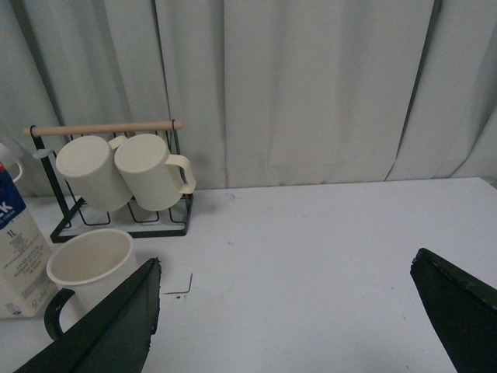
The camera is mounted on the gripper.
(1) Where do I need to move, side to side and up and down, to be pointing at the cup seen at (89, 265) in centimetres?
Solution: 21.5 cm to the left, then 21.3 cm down
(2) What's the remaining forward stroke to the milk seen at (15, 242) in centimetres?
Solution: around 16.3 cm
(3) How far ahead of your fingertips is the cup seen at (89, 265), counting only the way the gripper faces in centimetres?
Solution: around 21.8 cm
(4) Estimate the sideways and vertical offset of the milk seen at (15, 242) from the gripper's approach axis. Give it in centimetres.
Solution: 24.3 cm to the left, then 12.9 cm down
